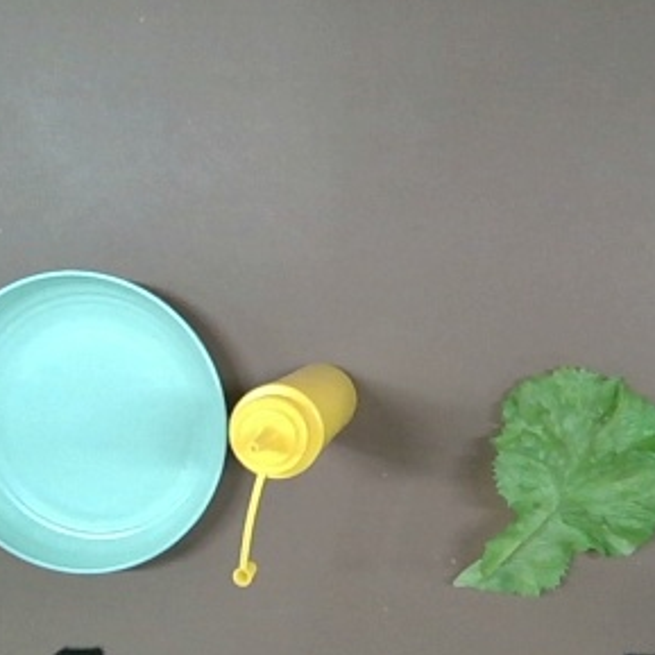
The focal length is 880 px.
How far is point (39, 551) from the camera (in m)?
0.577
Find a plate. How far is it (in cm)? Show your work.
Pixel: (78, 413)
Endpoints: (79, 273), (79, 572)
Apparent size = 572 − 273 = 299 px
Actual size ≈ 19.6 cm
Distance = focal length × actual size / apparent size = 880 × 19.6 / 299 = 57.7 cm
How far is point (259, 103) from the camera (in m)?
0.562
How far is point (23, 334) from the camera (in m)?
0.577
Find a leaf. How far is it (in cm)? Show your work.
Pixel: (583, 443)
Endpoints: (549, 587), (607, 377)
Apparent size = √((607 − 549)² + (587 − 377)²) = 218 px
Actual size ≈ 14.0 cm
Distance = focal length × actual size / apparent size = 880 × 14.0 / 218 = 56.5 cm
